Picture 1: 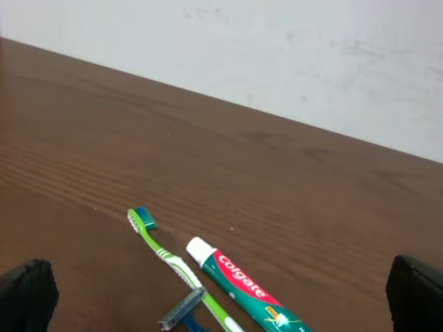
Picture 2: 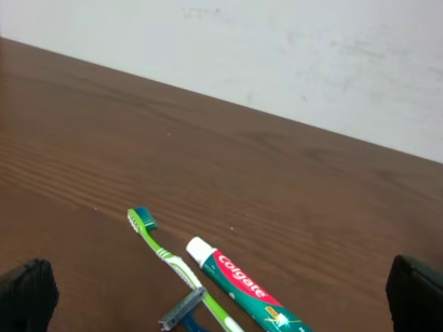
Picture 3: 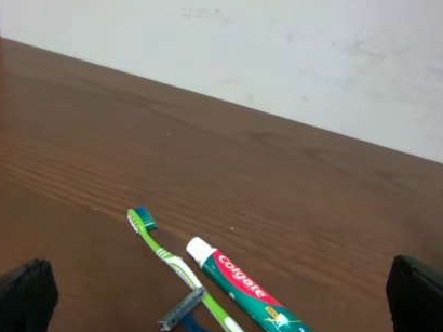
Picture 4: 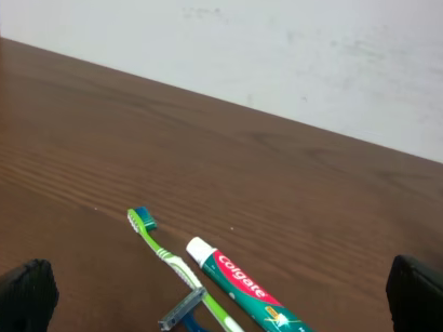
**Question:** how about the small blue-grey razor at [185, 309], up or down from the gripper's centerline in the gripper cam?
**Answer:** Down.

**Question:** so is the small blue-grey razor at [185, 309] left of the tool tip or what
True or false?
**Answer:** True.

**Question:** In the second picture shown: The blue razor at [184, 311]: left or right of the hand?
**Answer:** Left.

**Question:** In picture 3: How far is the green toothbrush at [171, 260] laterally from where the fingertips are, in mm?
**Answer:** Left by 35mm.

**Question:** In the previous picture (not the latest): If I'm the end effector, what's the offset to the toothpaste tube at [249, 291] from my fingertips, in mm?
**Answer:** Right by 28mm, then down by 146mm, then forward by 126mm.

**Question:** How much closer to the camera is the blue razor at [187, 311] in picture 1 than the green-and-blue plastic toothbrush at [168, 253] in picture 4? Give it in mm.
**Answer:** 47mm.

